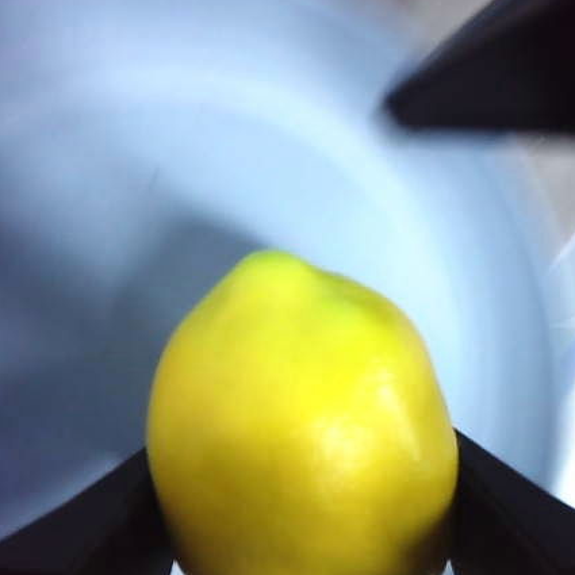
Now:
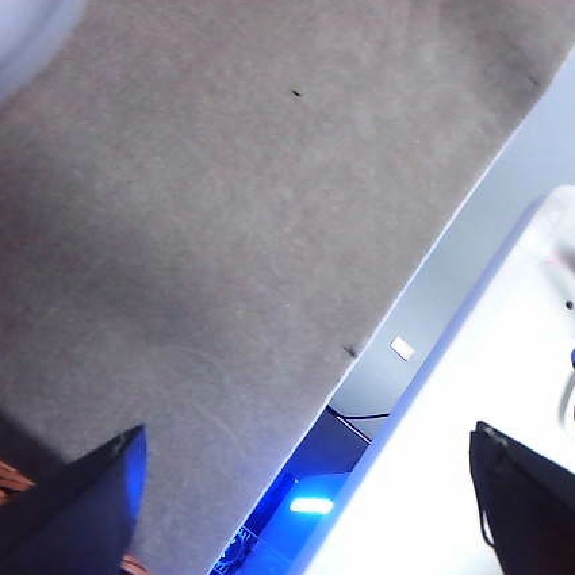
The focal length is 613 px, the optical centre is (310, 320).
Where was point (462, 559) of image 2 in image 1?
on the gripper
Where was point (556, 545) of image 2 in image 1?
on the gripper
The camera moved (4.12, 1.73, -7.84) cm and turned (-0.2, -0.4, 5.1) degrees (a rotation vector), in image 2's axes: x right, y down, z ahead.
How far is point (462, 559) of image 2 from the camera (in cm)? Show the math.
Match in image 1: it moves with the camera, so can't triangulate
Depth by eye ~ 8.4 cm
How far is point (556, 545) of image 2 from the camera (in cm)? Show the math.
Match in image 1: it moves with the camera, so can't triangulate
Depth by eye ~ 8.2 cm
